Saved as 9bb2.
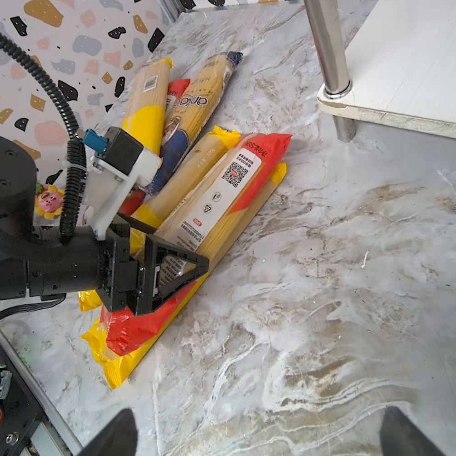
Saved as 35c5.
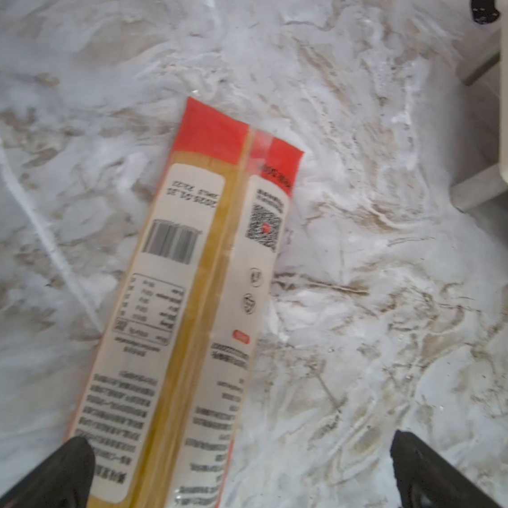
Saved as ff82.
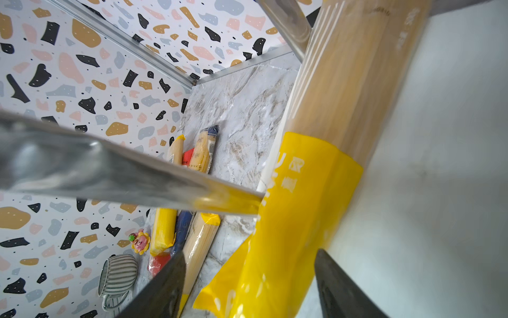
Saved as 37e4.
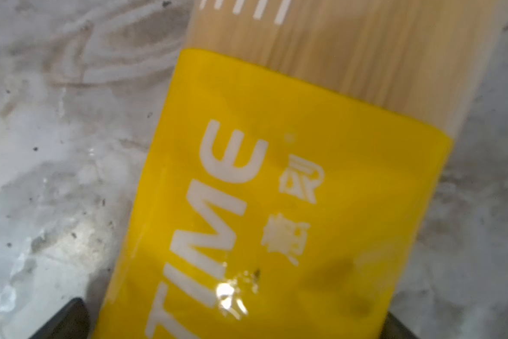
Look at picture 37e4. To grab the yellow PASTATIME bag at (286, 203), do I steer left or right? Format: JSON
{"result": "right"}

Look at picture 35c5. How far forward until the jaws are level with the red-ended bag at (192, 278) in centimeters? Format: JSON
{"result_cm": 8.5}

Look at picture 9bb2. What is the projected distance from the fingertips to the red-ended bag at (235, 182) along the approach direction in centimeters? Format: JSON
{"result_cm": 26.7}

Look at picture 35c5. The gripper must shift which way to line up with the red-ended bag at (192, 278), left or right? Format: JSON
{"result": "left"}

